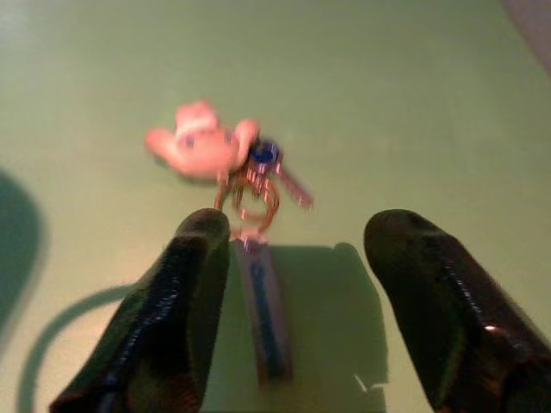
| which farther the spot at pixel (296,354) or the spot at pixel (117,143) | The spot at pixel (117,143). |
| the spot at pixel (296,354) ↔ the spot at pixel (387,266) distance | 2.5 in. |
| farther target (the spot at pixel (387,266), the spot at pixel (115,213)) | The spot at pixel (115,213). |
